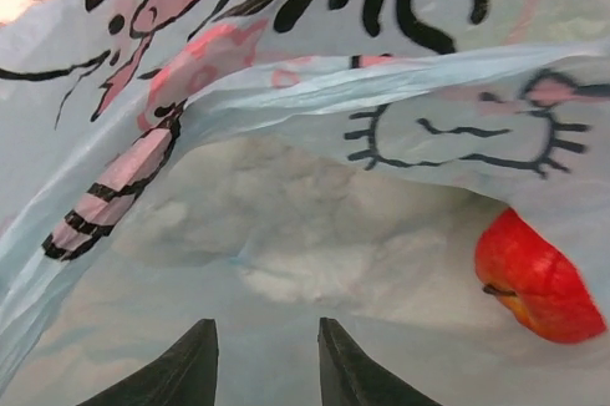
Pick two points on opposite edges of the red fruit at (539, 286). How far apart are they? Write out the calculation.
Real span ≈ 6.3 cm
Edges: (481, 234), (595, 336)
Apparent span = √((595 - 481)² + (336 - 234)²) = 153 px
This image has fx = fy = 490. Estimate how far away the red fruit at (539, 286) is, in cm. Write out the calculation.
Depth = focal length × real span / apparent span = 490 × 6.3 / 153 = 20.2 cm
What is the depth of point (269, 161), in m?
0.266
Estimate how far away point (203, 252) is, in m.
0.264
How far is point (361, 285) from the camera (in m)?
0.250
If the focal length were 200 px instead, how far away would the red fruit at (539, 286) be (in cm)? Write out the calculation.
Depth = focal length × real span / apparent span = 200 × 6.3 / 153 = 8.2 cm
